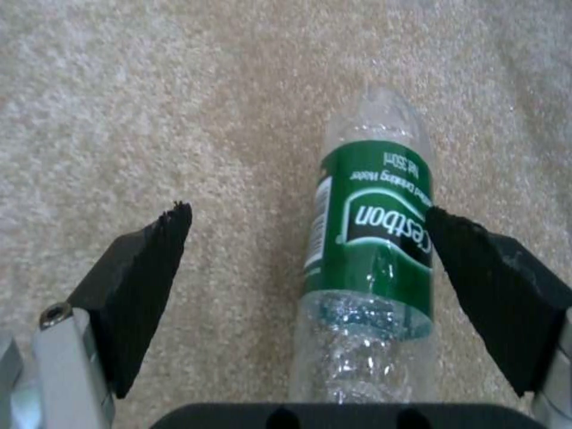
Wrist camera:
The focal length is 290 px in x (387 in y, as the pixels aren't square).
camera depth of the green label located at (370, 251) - 113 millimetres.
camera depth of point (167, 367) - 141 millimetres.
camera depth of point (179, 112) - 191 millimetres.
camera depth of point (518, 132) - 240 millimetres.
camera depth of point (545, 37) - 294 millimetres.
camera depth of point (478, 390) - 162 millimetres.
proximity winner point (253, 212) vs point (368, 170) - Point (368, 170).
